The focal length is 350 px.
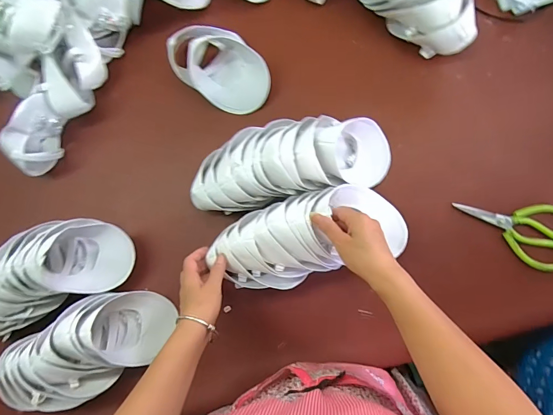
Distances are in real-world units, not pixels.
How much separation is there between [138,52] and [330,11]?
0.381 m

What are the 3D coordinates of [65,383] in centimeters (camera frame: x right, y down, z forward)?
(-34.4, 28.6, 57.0)

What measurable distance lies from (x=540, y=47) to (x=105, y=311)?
0.877m

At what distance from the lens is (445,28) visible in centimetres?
56.6

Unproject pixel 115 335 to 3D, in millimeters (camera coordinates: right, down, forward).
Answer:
(-280, 224, 610)

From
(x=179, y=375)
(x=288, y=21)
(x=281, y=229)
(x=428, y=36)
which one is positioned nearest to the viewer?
(x=179, y=375)

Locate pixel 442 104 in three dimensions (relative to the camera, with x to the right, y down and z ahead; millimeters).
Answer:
(292, -181, 615)

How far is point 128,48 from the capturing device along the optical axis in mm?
688

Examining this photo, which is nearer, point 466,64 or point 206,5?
point 466,64

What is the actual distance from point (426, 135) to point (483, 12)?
0.808 ft

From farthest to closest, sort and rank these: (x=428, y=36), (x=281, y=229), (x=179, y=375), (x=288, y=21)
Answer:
(x=288, y=21), (x=428, y=36), (x=281, y=229), (x=179, y=375)

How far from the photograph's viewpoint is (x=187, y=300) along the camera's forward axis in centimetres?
51.9

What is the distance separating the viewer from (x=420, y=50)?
24.65 inches

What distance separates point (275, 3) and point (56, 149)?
505 mm

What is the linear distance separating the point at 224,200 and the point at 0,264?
0.382 meters

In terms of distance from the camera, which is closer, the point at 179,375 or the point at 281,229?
the point at 179,375

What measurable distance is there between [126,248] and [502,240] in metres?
0.637

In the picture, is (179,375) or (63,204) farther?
(63,204)

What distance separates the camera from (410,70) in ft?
2.053

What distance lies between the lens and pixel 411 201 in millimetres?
607

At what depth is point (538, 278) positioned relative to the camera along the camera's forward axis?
1.854ft

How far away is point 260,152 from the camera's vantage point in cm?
54.8

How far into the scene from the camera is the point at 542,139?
59.0cm
